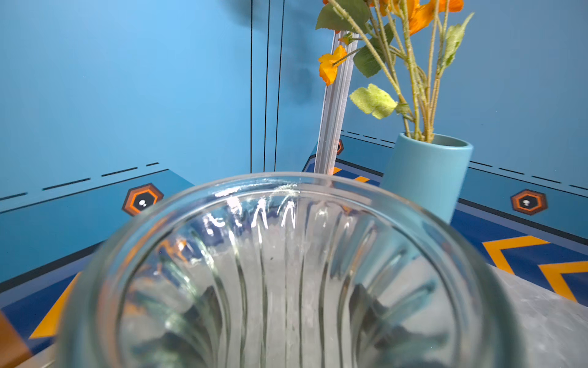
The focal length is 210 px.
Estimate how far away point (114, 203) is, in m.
0.24
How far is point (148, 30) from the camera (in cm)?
22.1
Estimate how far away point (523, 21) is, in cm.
33.1
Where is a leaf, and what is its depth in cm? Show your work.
Location: (370, 98)
Edges: (360, 87), (388, 115)
Size in pixels = sqrt((388 - 360)^2 + (115 - 87)^2) = 40 px
Real size: about 4.6 cm
Depth = focal length * real size / size in pixels = 210 * 4.6 / 40 = 24.1 cm
